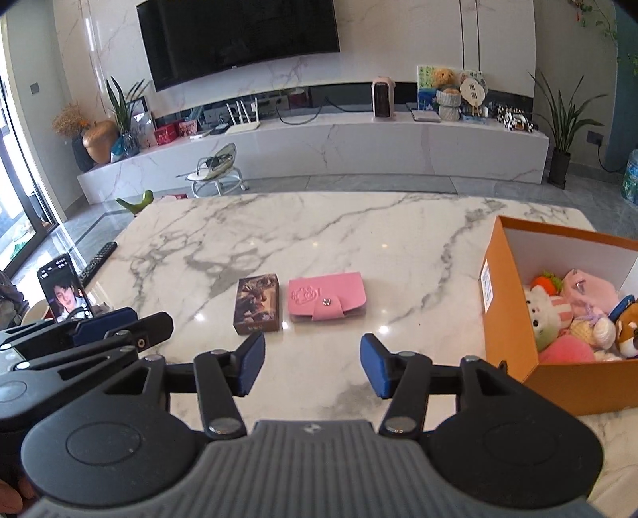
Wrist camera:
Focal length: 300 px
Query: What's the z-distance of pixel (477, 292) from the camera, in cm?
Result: around 38.1 cm
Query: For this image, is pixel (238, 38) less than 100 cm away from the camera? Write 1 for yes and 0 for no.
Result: 0
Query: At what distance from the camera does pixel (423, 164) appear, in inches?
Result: around 58.1 in
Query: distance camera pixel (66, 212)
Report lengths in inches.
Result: around 78.9 in
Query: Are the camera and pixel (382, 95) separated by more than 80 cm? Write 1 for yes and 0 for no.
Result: 1
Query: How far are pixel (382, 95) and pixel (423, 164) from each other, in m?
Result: around 0.437 m
